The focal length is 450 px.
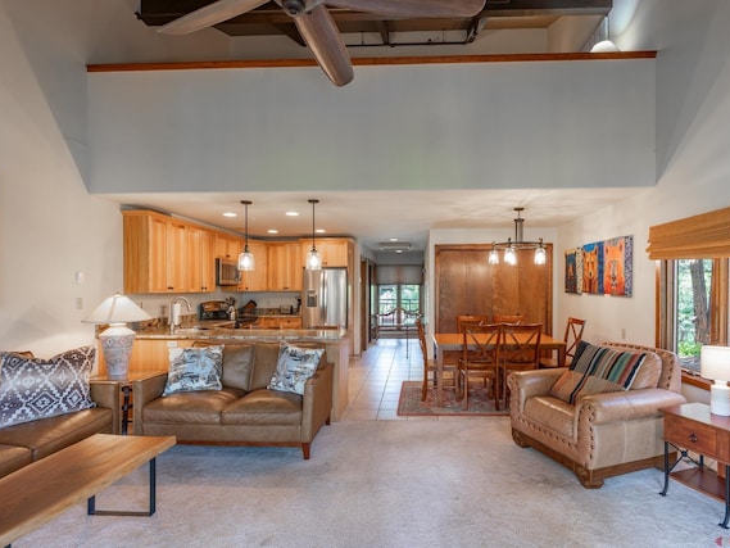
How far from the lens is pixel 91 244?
14.0 feet

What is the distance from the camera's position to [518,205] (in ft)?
16.2

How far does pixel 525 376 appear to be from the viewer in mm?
3819

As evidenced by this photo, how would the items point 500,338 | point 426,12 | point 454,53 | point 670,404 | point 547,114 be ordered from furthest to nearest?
point 454,53 > point 500,338 > point 547,114 > point 670,404 > point 426,12

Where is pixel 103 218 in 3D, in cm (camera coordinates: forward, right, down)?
(444, -262, -55)

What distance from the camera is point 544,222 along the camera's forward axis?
6.26 meters

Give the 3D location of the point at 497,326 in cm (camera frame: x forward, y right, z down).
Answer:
(471, 138, 55)

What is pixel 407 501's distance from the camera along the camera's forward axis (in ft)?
9.40

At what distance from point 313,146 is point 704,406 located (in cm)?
362

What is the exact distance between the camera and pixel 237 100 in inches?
164

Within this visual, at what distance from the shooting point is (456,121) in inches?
160

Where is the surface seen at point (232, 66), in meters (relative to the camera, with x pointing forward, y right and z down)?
(4.16, -1.23, -1.94)

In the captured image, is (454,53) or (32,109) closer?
(32,109)

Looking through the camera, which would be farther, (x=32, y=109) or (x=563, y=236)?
(x=563, y=236)

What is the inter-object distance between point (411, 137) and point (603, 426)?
277cm

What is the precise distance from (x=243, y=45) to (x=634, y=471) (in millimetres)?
7183

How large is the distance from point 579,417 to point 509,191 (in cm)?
207

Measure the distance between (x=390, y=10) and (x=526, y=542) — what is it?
111 inches

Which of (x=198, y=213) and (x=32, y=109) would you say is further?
(x=198, y=213)

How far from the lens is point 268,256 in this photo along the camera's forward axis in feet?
26.5

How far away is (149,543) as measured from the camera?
2386 millimetres

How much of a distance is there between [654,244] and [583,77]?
159cm

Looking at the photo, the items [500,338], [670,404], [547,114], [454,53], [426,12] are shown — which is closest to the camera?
[426,12]
